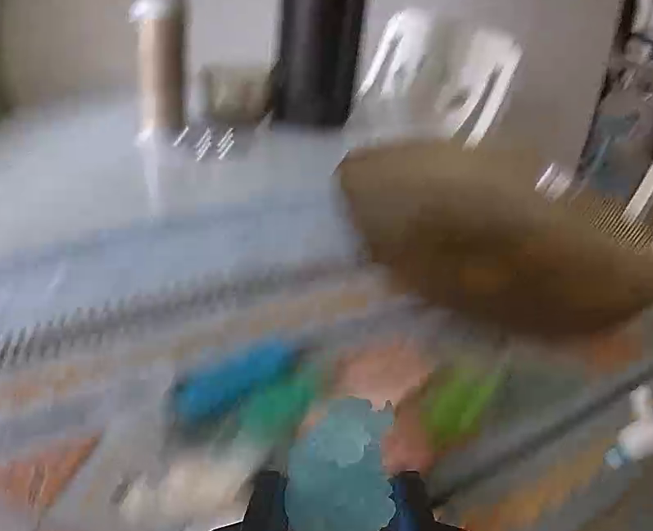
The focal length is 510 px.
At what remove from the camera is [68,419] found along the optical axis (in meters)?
0.246

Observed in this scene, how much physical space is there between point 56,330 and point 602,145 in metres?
2.074

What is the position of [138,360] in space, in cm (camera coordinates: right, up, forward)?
(-11.7, -5.5, 29.2)

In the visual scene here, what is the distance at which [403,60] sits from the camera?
0.977m

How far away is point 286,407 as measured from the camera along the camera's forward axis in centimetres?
25.0

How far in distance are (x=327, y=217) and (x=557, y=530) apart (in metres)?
0.329

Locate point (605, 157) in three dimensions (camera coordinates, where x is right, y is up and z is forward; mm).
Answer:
(1164, 502, 1873)

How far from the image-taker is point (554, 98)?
1488mm

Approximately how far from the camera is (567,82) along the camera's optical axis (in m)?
1.472

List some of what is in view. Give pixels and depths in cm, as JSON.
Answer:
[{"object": "patterned table", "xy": [30, 269], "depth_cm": 36.3}]

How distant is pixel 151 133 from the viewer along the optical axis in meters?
0.615

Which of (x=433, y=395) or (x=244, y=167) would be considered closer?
(x=433, y=395)

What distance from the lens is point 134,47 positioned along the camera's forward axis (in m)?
0.874

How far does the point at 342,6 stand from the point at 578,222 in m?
0.382

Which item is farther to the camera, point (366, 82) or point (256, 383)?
point (366, 82)

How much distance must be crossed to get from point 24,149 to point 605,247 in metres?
0.707

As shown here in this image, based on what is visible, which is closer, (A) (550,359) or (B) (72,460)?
(B) (72,460)

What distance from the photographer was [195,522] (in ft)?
0.677
